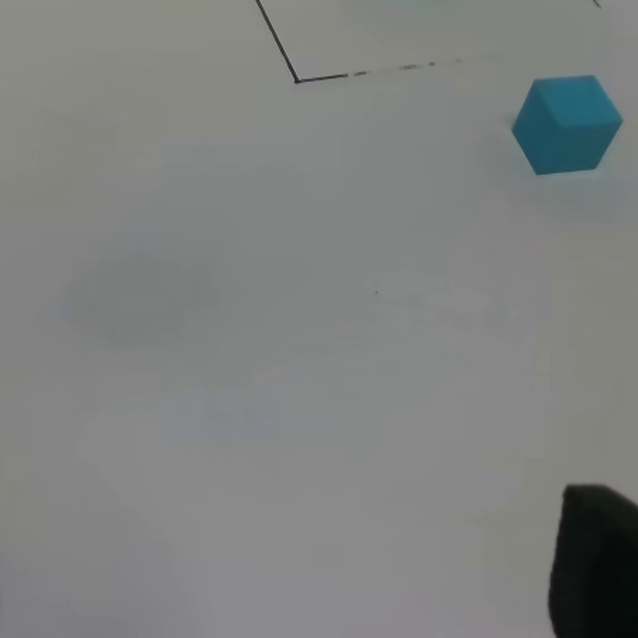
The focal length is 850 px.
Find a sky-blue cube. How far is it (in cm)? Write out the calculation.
Position in the image: (566, 124)
Opposite edges: (513, 129), (622, 118)
Span in the image = sqrt((622 - 513)^2 + (129 - 118)^2) = 110 px
Actual span: about 6.2 cm
Depth = focal length * actual span / span in the image = 850 * 6.2 / 110 = 47.9 cm
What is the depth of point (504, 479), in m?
0.386
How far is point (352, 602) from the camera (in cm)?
34.4
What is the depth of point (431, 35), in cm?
58.7
